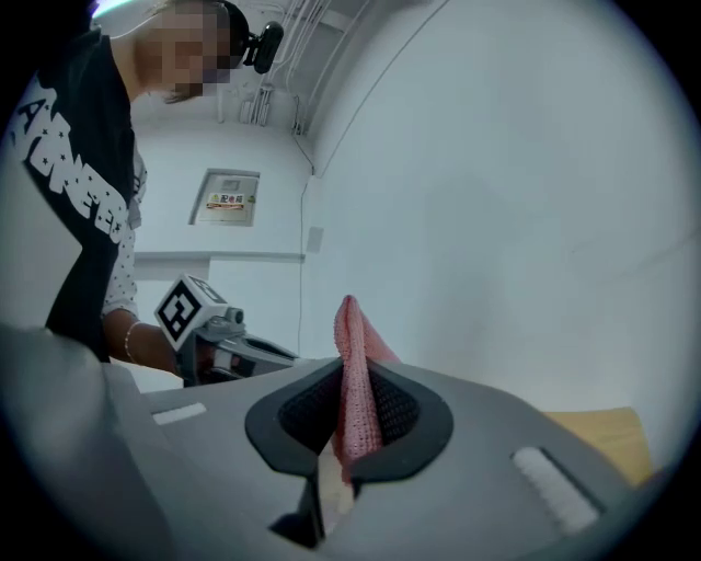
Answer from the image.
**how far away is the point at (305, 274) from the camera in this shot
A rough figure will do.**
119 cm

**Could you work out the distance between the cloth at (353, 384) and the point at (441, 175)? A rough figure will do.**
52 cm

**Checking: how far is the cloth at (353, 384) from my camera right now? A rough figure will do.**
8 cm

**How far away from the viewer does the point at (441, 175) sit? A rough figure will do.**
38 cm

